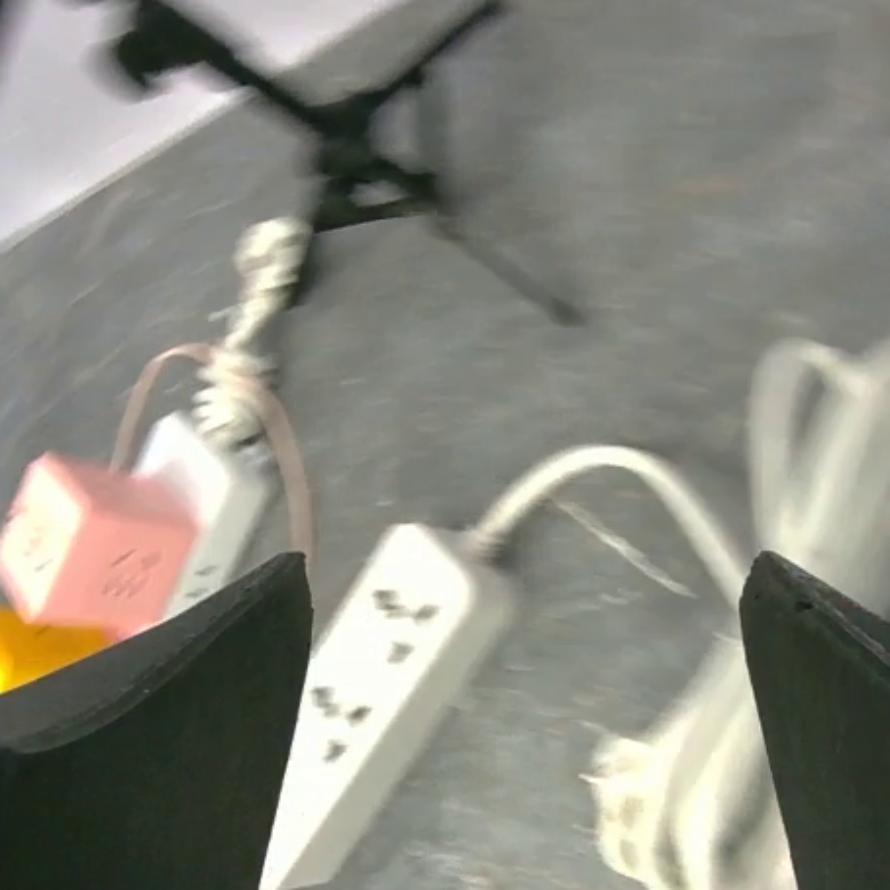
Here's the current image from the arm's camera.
As viewed by the camera, the white power strip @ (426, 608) sits, relative to the gripper fingers, on the left.
Toward the white power strip @ (426, 608), the plug @ (97, 538) needs a camera-frame move of 15.2 centimetres to the right, 2.2 centimetres down and 5.6 centimetres back.
